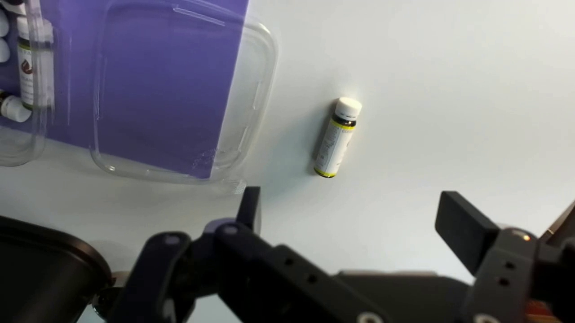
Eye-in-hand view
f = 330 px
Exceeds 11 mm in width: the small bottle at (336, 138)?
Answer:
yep
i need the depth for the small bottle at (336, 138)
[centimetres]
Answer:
31.3
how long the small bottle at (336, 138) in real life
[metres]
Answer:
0.083
